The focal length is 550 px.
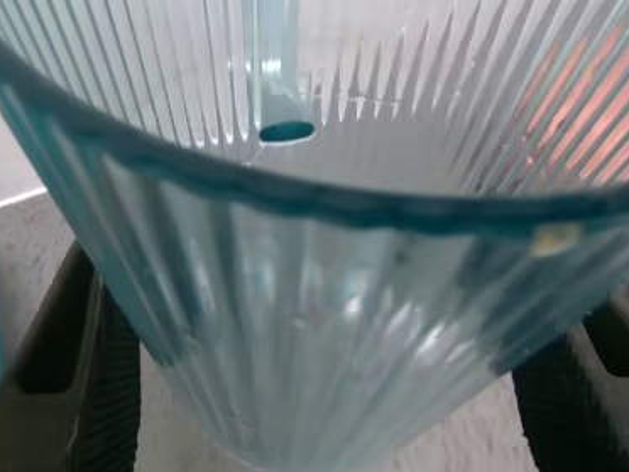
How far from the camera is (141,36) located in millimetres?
105

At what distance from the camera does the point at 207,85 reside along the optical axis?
0.13 m

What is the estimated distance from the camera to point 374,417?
0.08 metres

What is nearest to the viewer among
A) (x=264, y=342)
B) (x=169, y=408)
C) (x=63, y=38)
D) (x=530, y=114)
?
(x=264, y=342)

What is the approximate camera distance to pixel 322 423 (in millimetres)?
85

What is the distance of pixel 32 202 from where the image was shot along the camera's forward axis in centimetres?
37.3

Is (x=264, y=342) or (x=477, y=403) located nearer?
(x=264, y=342)

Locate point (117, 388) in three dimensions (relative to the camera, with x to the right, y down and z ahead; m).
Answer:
(-0.032, 0.024, 0.085)

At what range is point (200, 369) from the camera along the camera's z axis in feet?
0.25

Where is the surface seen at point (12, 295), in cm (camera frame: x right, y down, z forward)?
(-19.1, 3.8, 33.1)

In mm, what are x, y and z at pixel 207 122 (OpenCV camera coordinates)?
(-26, -28, 131)

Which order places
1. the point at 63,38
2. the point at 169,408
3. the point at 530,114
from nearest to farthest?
the point at 63,38
the point at 530,114
the point at 169,408

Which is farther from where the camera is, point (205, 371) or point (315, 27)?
point (315, 27)

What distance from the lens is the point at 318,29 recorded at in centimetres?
13.4

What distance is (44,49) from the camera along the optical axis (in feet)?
0.26

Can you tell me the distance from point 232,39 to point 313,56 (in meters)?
0.02

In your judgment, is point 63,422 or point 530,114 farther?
point 530,114

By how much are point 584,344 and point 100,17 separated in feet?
0.31

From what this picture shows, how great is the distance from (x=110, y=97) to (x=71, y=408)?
5.7 cm

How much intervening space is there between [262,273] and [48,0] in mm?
61

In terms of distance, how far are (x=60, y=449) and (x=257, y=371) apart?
27 millimetres

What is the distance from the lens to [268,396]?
0.08 meters

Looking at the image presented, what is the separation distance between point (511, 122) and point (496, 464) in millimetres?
213
